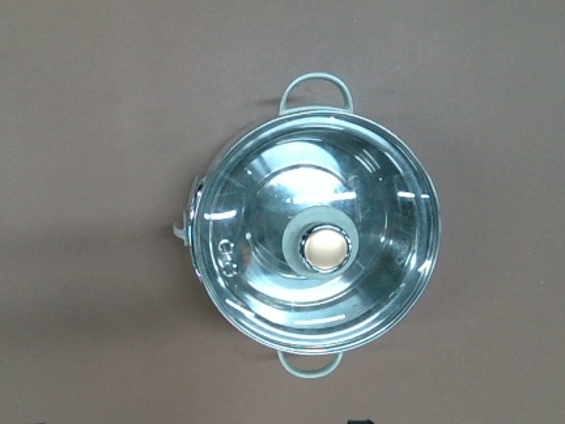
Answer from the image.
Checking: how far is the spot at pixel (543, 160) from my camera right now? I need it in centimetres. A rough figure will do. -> 58 cm
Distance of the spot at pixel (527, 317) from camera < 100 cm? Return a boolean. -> True
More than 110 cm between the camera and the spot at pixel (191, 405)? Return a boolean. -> False
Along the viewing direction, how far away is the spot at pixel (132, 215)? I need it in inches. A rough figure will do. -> 21 in
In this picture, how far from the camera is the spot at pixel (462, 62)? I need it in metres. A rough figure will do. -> 0.56 m
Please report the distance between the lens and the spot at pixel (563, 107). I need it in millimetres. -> 578 mm
